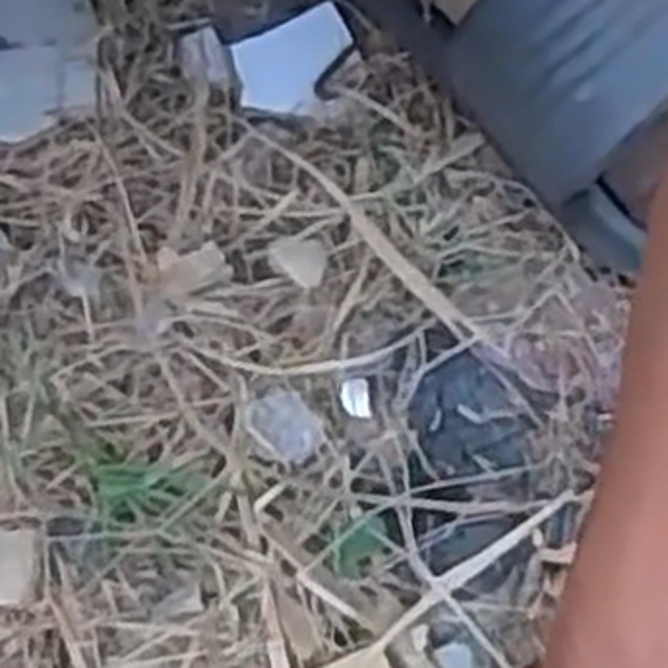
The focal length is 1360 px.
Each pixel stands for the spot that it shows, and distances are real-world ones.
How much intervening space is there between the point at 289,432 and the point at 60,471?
75mm

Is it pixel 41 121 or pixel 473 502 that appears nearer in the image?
pixel 473 502

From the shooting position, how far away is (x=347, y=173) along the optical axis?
50.9 centimetres

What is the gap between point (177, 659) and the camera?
0.42 m

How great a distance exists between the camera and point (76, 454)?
1.456 feet

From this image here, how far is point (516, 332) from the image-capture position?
18.55 inches

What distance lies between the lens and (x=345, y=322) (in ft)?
1.55

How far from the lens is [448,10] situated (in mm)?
503

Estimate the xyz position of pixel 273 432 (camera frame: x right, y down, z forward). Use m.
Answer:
(-0.020, 0.032, 0.448)

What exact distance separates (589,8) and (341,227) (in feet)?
0.38

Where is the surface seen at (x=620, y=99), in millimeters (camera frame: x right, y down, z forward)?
(98, -80, 464)

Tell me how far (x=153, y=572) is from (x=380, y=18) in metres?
0.24

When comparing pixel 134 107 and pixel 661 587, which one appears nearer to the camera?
pixel 661 587

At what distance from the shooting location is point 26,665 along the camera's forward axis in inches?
16.40

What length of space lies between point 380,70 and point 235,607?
0.722 feet

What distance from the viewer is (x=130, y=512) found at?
0.43 m

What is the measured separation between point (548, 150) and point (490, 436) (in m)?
0.11

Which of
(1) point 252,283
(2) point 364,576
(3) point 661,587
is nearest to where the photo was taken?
(3) point 661,587

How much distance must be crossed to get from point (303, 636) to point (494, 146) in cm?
19.9

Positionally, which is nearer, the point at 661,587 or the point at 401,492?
the point at 661,587

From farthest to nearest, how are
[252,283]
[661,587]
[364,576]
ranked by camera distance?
1. [252,283]
2. [364,576]
3. [661,587]

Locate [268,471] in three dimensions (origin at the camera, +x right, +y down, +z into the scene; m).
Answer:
(-0.021, 0.044, 0.441)

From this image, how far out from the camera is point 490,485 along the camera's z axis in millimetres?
444
